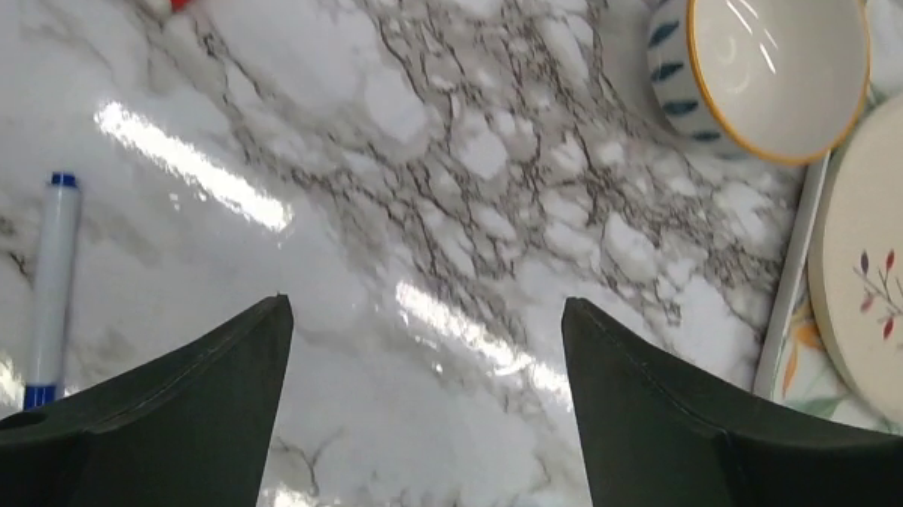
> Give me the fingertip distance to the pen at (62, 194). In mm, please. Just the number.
142
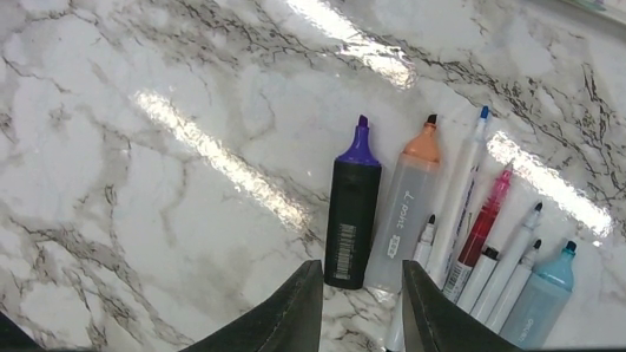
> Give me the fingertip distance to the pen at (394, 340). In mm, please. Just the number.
137
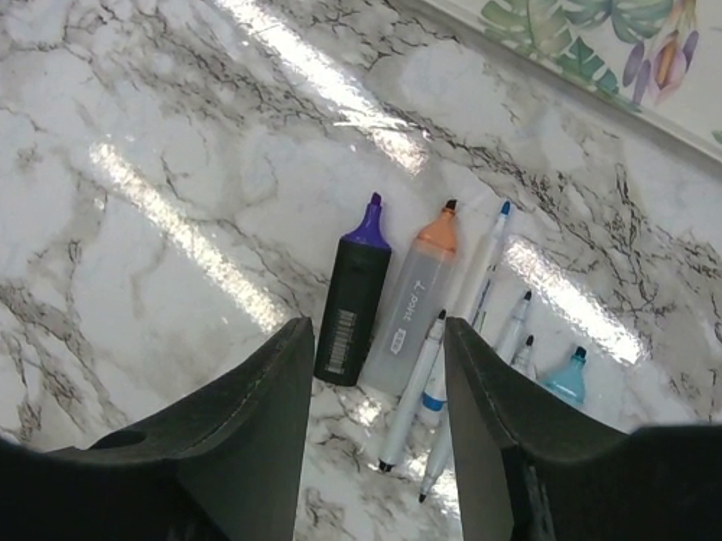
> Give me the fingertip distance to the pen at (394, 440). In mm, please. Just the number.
159
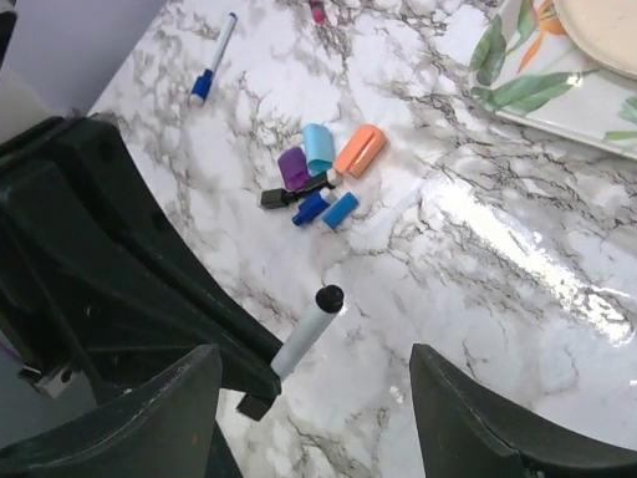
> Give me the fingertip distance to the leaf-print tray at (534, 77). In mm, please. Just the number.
279
